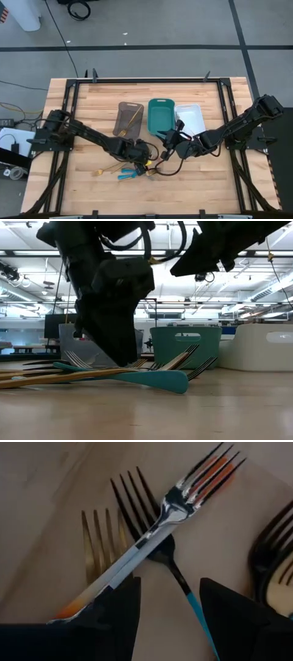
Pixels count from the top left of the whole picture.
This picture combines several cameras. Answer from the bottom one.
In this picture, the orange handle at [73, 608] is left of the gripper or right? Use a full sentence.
To line up with the orange handle at [73, 608], the gripper must shift left.
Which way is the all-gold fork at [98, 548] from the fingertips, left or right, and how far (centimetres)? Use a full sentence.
Measured left/right from the fingertips, the all-gold fork at [98, 548] sits 4.3 centimetres to the left.
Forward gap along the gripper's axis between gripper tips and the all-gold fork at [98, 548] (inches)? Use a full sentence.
Depth-wise, along the approach, the all-gold fork at [98, 548] lies in front of the fingers by 0.5 inches.
